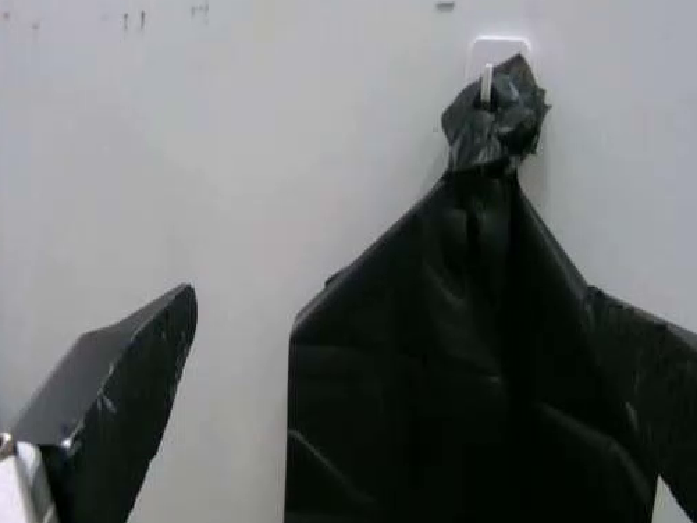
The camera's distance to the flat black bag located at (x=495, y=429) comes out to 0.352 meters.
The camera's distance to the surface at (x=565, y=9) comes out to 0.366 meters.
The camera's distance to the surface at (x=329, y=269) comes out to 0.459 meters.
